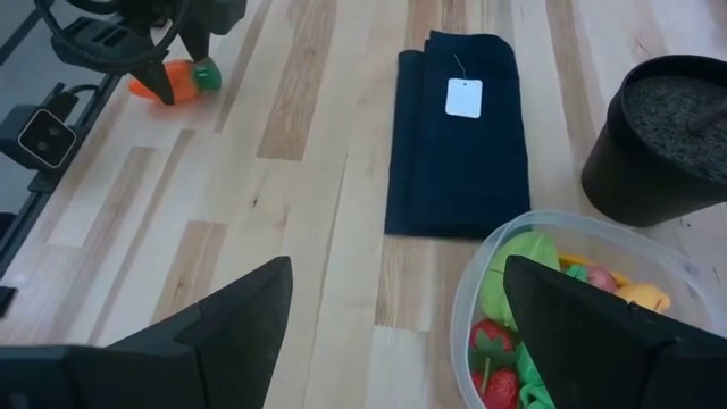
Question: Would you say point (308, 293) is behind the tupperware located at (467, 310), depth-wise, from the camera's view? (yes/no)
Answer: Yes

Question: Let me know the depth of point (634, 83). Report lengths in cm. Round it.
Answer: Looks like 29 centimeters.

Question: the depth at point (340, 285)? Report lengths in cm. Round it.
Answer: Maybe 31 centimeters.

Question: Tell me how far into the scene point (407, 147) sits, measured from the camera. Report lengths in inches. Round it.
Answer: Point (407, 147) sits about 14 inches away.

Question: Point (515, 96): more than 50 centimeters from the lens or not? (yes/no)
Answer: No

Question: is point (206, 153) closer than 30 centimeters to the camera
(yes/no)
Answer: No

